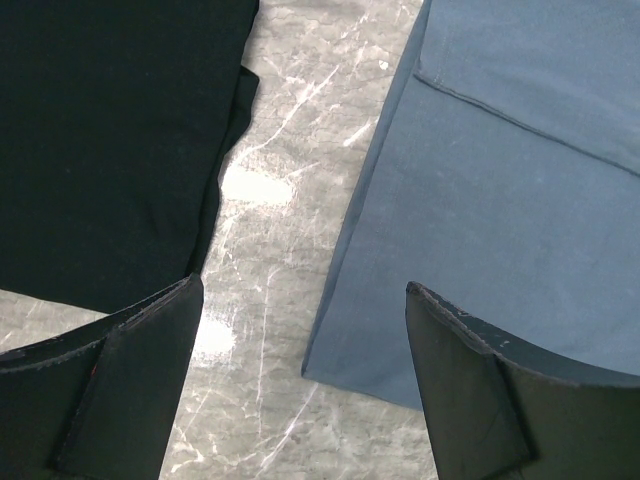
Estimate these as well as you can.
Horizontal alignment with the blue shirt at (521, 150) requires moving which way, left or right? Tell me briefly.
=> Right!
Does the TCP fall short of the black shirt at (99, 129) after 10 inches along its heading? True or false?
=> false
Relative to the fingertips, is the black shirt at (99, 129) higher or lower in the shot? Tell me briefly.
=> The black shirt at (99, 129) is higher in the shot.
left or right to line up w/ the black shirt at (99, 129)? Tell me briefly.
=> That's left.
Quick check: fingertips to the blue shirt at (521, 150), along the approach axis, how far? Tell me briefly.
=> Something like 6.5 inches.
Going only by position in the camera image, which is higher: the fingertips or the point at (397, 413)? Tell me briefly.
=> The fingertips are higher in the camera image.
